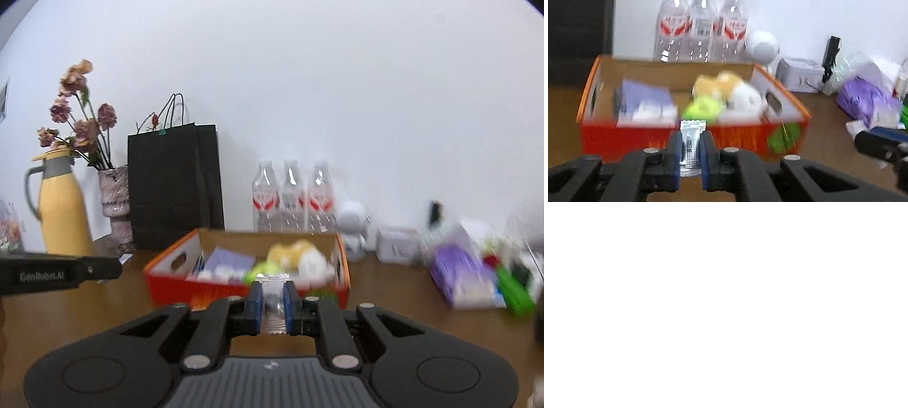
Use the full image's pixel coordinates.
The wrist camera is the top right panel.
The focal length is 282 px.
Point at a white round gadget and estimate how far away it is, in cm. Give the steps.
Pixel: (762, 46)
Edge pixels: (744, 46), (779, 49)
Size in pixels = sqrt((779 - 744)^2 + (49 - 46)^2) = 35 px
True size: about 8.2 cm
Depth = focal length * true size / size in pixels = 282 * 8.2 / 35 = 66.1 cm
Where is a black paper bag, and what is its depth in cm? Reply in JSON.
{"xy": [556, 4], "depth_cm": 49.3}
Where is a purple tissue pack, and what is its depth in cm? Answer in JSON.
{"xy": [866, 100], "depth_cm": 52.0}
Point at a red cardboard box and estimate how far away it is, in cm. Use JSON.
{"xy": [633, 141], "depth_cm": 34.4}
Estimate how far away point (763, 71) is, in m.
0.566
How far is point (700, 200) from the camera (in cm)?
31.4
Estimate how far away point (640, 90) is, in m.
0.526
